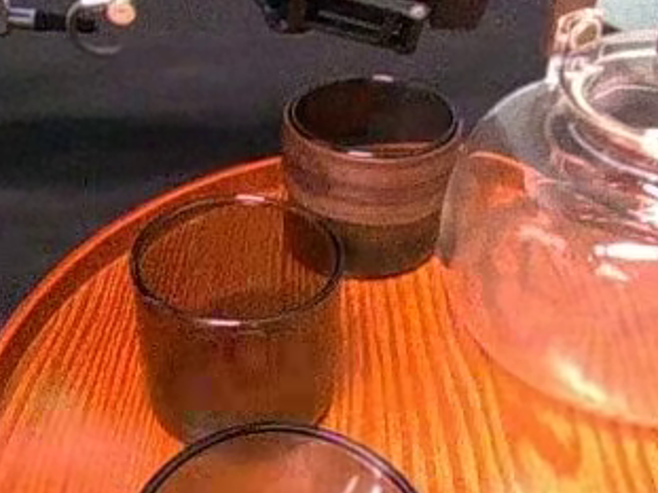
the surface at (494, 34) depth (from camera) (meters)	0.574
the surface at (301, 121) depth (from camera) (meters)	0.353
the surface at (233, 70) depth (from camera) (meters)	0.518
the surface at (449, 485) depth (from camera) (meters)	0.264
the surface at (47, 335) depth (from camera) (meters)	0.312
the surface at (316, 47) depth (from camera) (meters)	0.549
